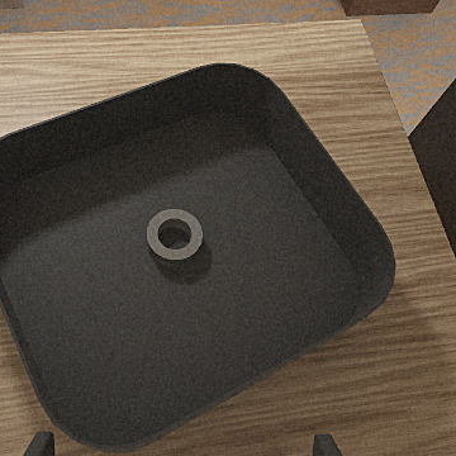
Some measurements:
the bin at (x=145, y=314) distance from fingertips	12.0in
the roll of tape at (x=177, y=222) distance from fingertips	13.4in
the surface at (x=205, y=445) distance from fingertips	11.3in
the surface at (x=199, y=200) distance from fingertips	14.6in
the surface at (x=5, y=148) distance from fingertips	14.2in
